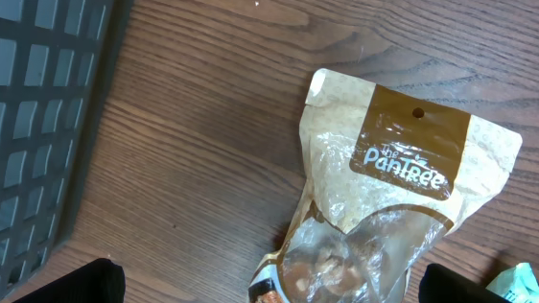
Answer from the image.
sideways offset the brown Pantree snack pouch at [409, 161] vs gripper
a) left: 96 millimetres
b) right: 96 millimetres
b
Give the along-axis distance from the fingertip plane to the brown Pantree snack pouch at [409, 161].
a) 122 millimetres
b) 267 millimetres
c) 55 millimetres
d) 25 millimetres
a
